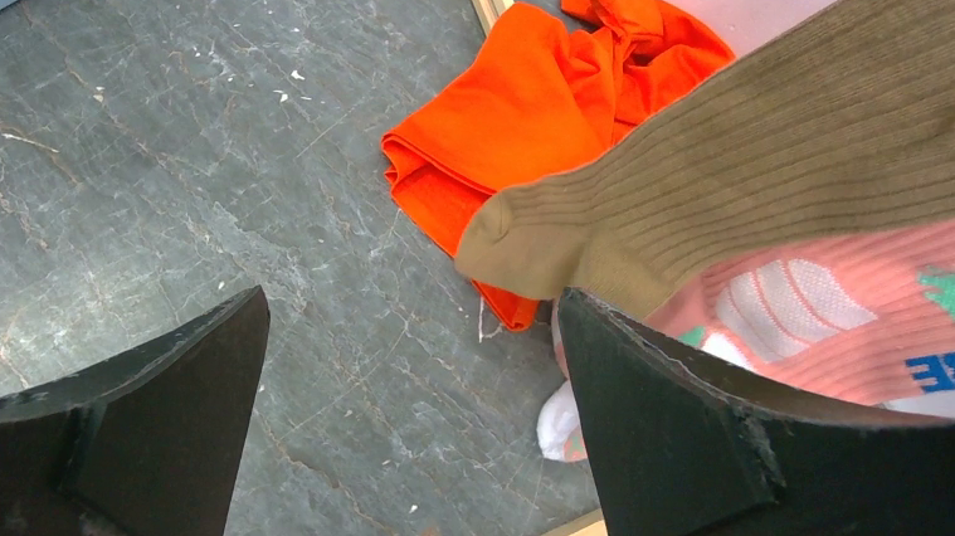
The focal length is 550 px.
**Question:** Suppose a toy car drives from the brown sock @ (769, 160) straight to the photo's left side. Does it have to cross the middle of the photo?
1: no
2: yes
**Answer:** 2

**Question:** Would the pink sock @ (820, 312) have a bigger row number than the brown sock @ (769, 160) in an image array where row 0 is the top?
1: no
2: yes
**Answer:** 2

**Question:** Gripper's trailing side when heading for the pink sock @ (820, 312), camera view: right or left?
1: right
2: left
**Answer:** 2

